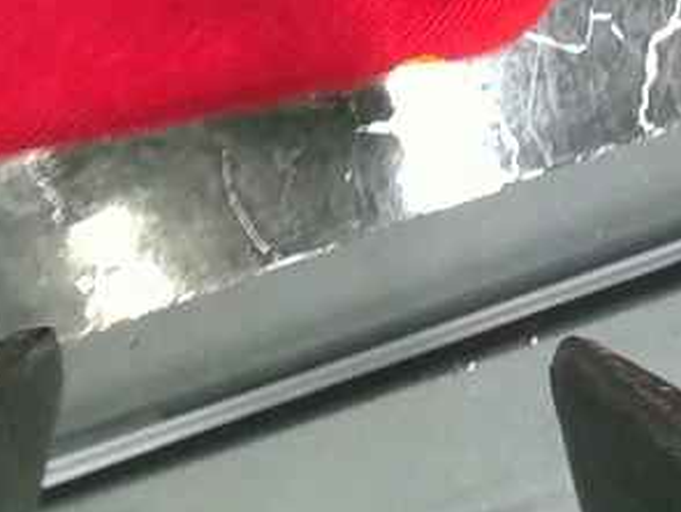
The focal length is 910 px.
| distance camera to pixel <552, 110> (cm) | 21 |
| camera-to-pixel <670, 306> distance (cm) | 23 |
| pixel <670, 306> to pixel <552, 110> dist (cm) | 6 |
